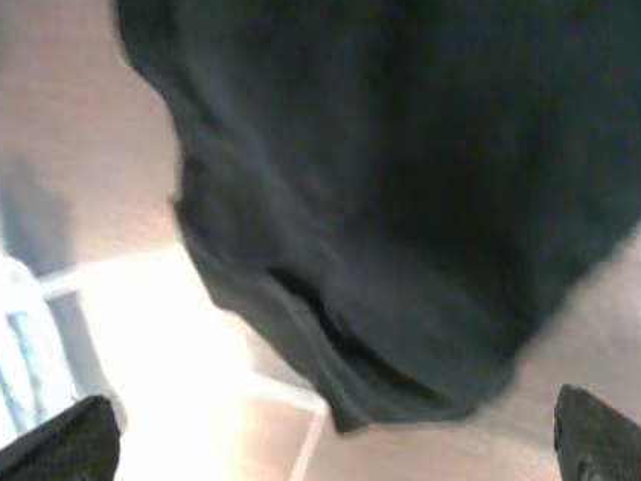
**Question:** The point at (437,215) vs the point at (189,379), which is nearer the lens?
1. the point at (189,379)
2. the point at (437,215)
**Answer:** 2

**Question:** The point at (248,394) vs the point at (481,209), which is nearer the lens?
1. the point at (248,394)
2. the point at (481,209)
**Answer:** 2

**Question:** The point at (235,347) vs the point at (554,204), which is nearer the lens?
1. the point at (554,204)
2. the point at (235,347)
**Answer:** 1

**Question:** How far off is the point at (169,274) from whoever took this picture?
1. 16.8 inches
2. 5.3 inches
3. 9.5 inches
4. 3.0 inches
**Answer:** 3

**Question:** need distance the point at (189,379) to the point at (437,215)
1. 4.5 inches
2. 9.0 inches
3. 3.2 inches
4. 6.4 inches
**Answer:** 4

